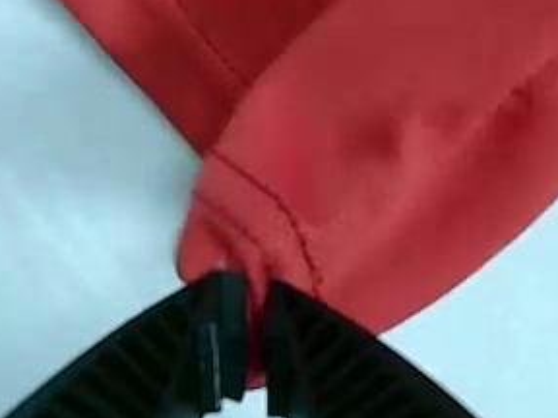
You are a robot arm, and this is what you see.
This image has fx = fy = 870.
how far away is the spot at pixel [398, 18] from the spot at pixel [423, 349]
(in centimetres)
9.1 centimetres
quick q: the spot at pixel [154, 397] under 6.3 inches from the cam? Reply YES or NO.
YES
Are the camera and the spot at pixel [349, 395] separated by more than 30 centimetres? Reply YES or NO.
NO
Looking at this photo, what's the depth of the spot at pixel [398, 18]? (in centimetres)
16.5 centimetres
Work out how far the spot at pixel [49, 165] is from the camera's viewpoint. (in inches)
7.6 inches
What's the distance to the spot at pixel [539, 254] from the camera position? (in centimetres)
20.7 centimetres
